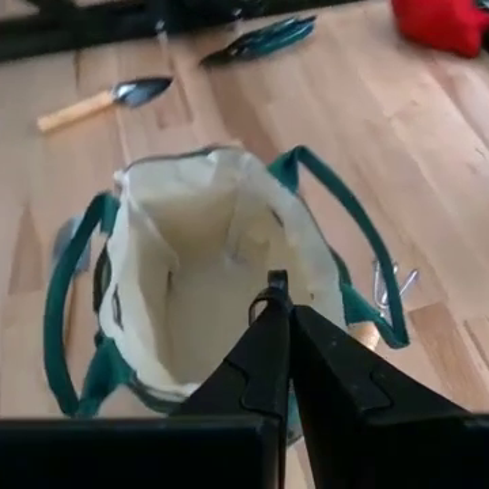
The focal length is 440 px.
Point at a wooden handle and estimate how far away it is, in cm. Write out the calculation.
Pixel: (61, 117)
Edges: (38, 127), (114, 96)
Apparent size = √((114 - 38)² + (127 - 96)²) = 82 px
True size ≈ 9.6 cm
Depth = focal length · true size / apparent size = 440 · 9.6 / 82 = 51.5 cm
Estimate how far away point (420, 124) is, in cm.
52.3
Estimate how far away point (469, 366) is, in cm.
37.1
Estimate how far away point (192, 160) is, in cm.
30.8
